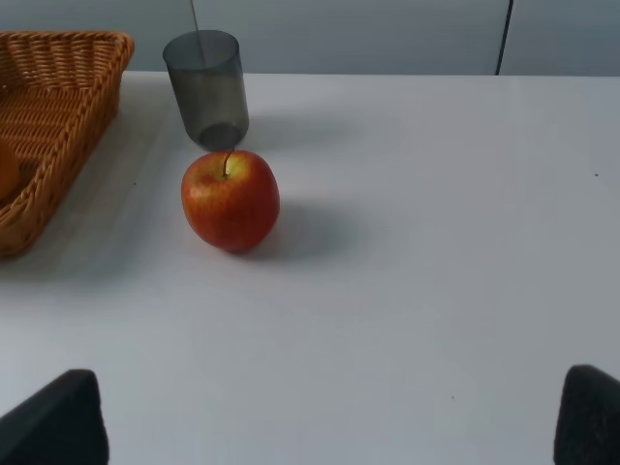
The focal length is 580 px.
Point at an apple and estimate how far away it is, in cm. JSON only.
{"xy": [229, 188], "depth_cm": 44.1}
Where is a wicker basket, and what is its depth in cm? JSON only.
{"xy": [59, 77], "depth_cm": 64.3}
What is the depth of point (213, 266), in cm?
47.9
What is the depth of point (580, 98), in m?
0.598
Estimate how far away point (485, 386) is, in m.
0.394
